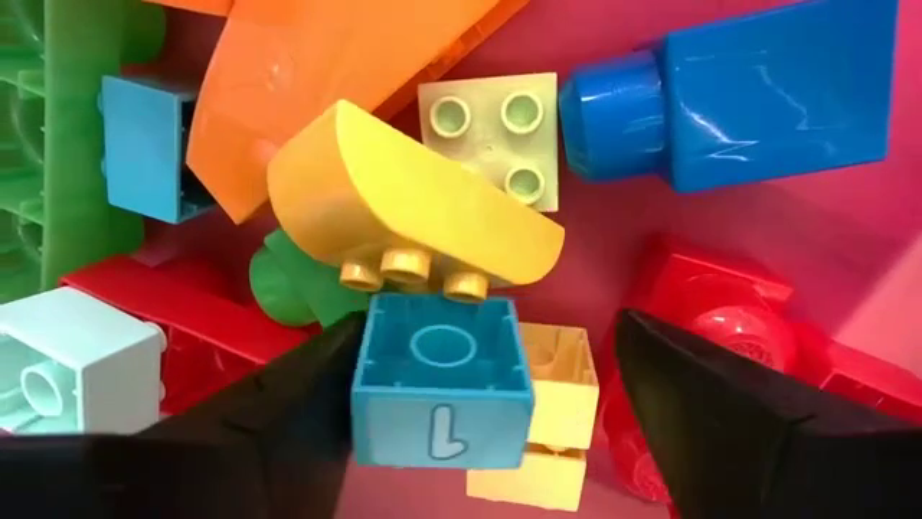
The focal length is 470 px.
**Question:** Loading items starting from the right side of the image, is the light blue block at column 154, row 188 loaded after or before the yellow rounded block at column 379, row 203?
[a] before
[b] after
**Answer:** b

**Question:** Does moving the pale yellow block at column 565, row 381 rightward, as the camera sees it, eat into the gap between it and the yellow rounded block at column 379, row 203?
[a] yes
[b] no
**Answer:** b

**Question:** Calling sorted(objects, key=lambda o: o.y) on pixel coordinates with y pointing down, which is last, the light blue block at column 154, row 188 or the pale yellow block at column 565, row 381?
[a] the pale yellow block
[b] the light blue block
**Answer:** a

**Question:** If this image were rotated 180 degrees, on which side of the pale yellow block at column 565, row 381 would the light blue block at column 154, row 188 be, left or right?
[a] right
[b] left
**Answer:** a

